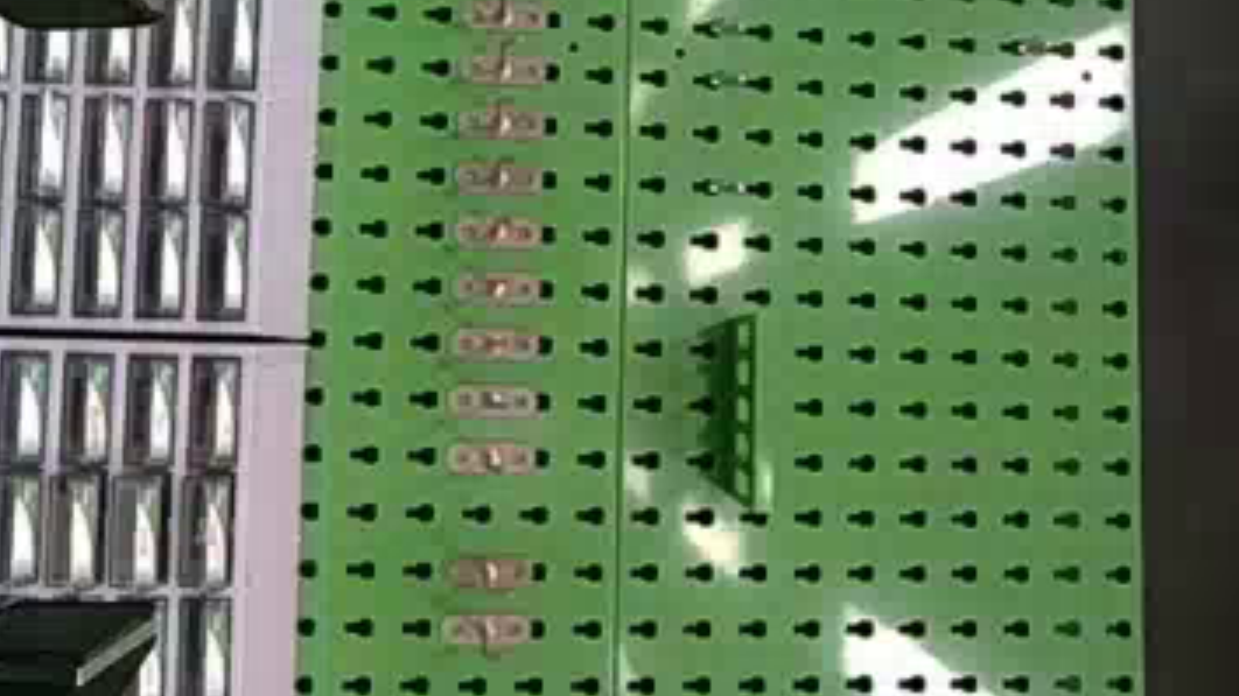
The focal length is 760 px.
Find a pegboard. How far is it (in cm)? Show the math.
Position in the image: (834, 155)
Endpoints: (313, 307), (1135, 307)
Apparent size = 1135 − 313 = 822 px
Real size ≈ 76.2 cm
Depth = focal length × real size ÷ apparent size = 760 × 76.2 ÷ 822 = 70.5 cm
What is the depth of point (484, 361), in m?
0.667
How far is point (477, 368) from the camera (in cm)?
66.6
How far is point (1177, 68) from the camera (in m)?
0.788
